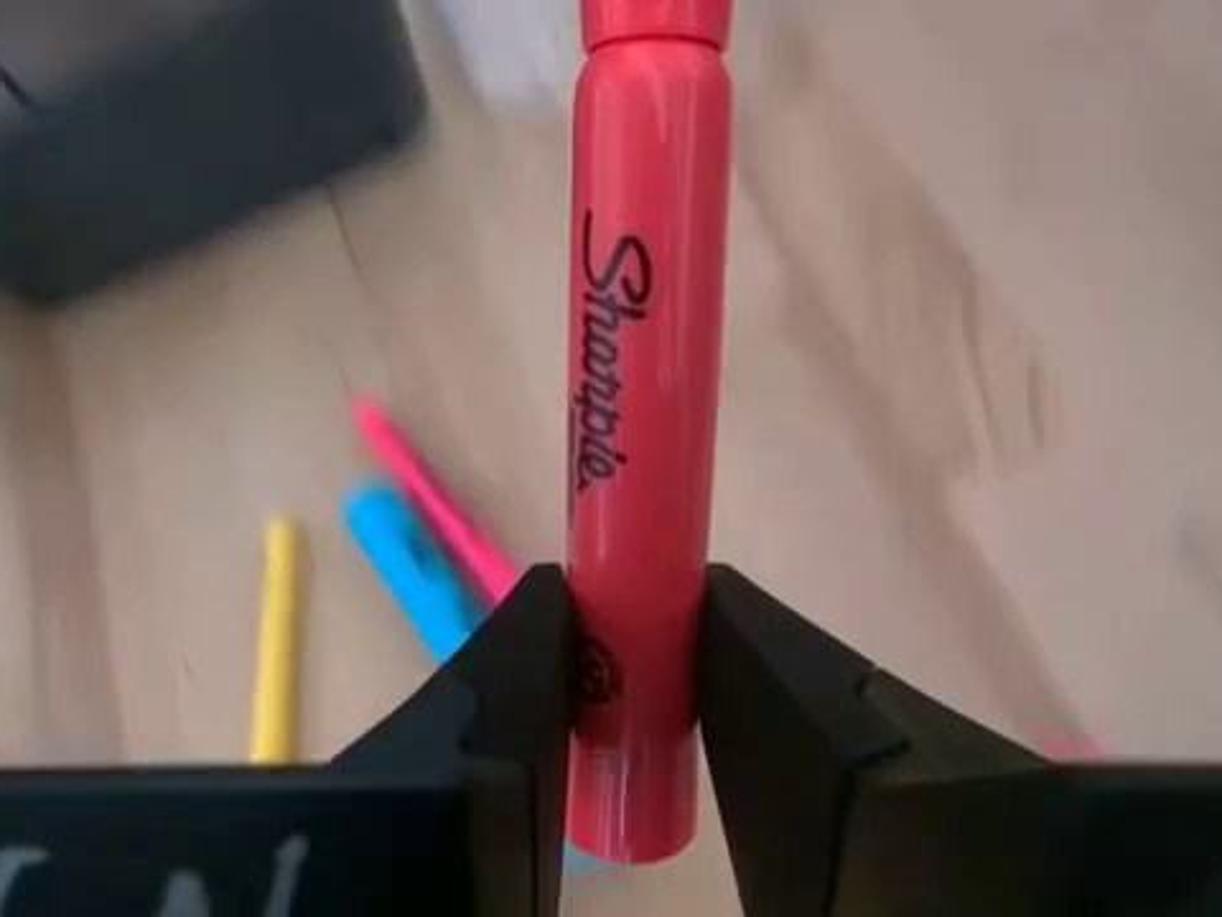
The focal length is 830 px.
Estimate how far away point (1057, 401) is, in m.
0.234
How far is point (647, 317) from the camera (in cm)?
8.7
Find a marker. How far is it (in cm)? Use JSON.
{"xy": [653, 85], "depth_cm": 8.3}
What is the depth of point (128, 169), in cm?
26.4
